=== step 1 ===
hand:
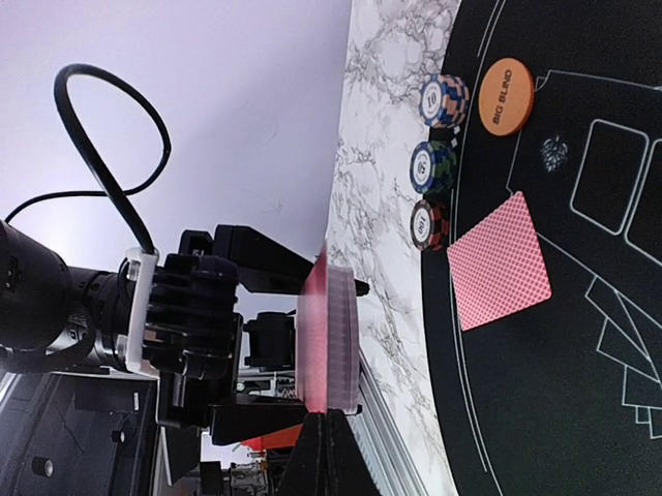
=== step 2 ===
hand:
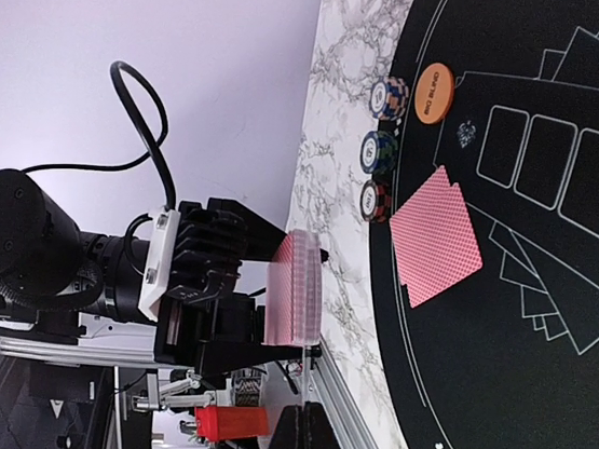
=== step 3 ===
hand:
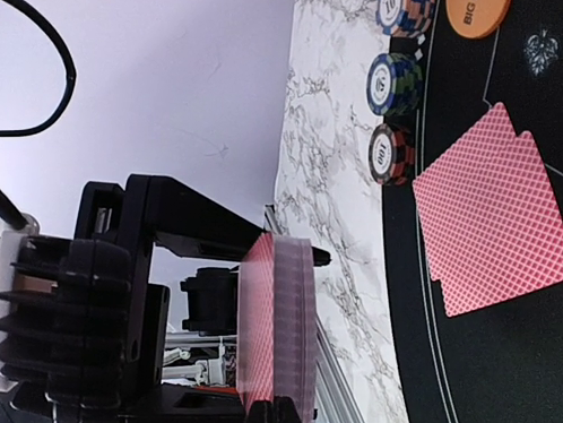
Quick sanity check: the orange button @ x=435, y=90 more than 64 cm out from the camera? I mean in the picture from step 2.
no
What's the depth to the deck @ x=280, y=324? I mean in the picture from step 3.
about 11 cm
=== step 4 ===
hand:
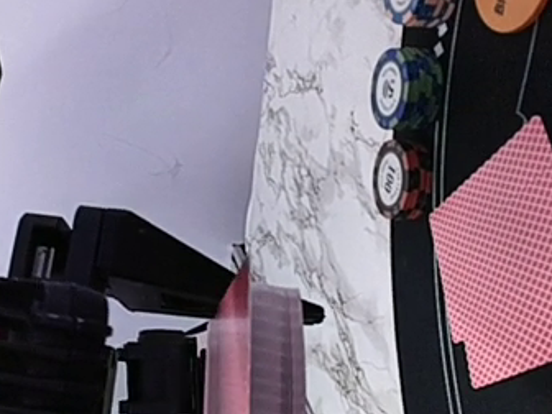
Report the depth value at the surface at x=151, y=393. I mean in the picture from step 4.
about 46 cm
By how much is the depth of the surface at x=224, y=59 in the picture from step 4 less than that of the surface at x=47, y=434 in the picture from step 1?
231 cm
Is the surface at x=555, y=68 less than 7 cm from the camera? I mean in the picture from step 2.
no
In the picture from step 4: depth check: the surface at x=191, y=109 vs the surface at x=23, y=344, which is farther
the surface at x=191, y=109
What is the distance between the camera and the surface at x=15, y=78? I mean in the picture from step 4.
about 58 cm
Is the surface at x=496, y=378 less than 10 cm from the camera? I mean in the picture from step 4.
no
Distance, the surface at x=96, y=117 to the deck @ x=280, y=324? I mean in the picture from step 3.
about 58 cm
